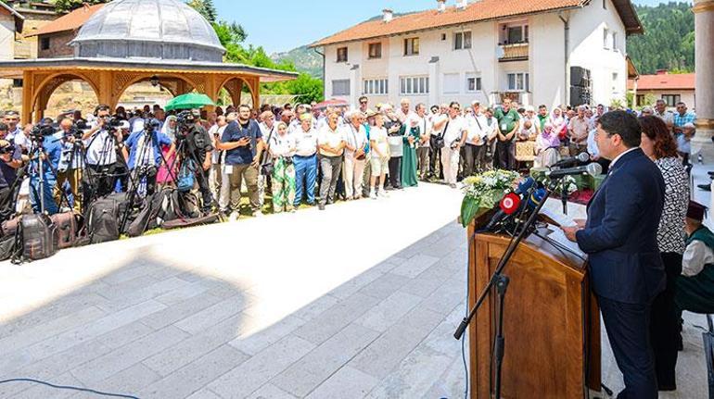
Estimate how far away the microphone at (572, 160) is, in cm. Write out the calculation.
Edges: (550, 167), (590, 157)
True size across the view ≈ 22.9 cm
Size in the image = √((590 − 550)² + (167 − 157)²) = 41 px
Focal length ≈ 500 px
Distance = focal length × true size / size in the image = 500 × 22.9 / 41 = 279.3 cm
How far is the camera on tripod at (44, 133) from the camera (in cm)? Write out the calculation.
Edges: (31, 133), (55, 132)
True size across the view ≈ 35.0 cm
Size in the image = √((55 − 31)² + (133 − 132)²) = 24 px
Distance = focal length × true size / size in the image = 500 × 35.0 / 24 = 729.2 cm
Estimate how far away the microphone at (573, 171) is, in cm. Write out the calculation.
Edges: (546, 173), (601, 170)
True size across the view ≈ 27.6 cm
Size in the image = √((601 − 546)² + (173 − 170)²) = 55 px
Distance = focal length × true size / size in the image = 500 × 27.6 / 55 = 250.9 cm
